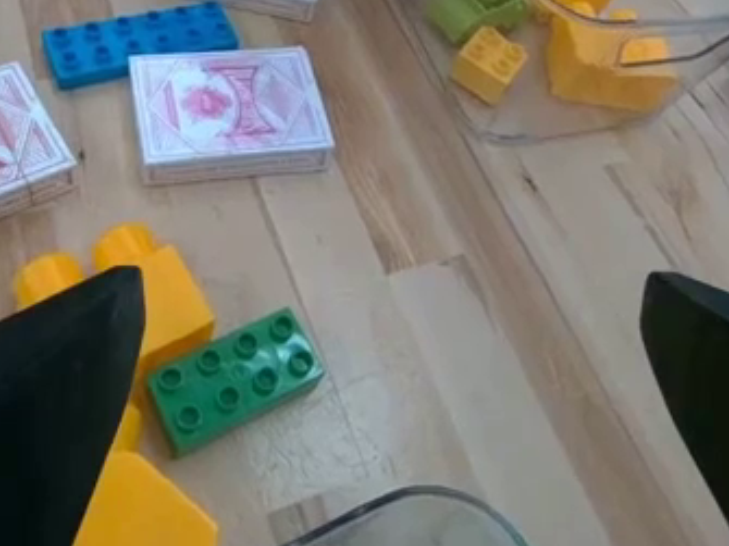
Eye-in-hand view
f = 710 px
Operator: how wide the picture cards at x=227, y=116 is? Answer in millimetres.
Robot: 92
Operator: What depth would a depth sensor at the camera report for the thin blue brick at x=153, y=42? Answer in millimetres.
Robot: 369
Operator: Checking: how far is the picture cards at x=227, y=116 from the thin blue brick at x=153, y=42? Answer in millimetres.
Robot: 64
Operator: How much distance separates the camera from the picture cards at x=227, y=116? Answer in millimetres.
Robot: 344
